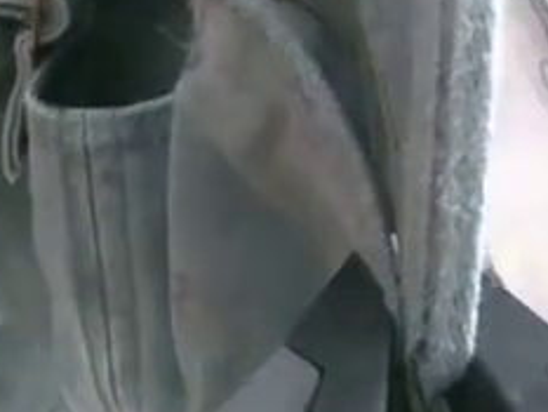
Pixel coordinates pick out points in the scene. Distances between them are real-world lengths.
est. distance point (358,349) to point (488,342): 1.3 cm.
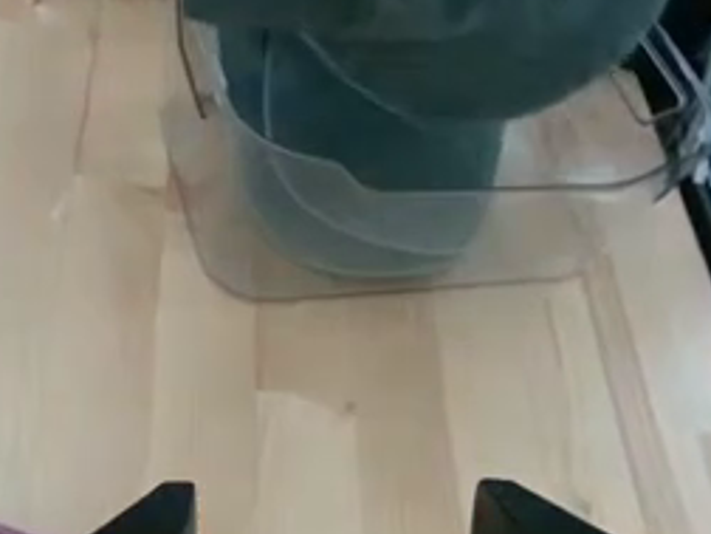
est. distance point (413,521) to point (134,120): 26.1 cm.
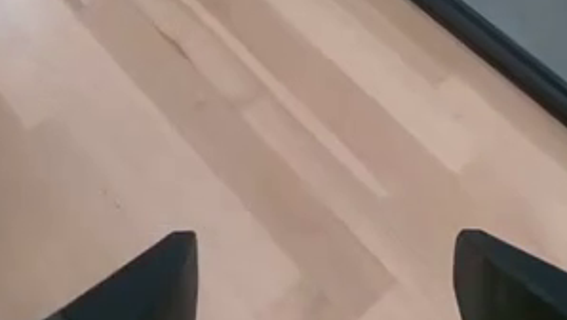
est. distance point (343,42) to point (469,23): 10.9 cm.
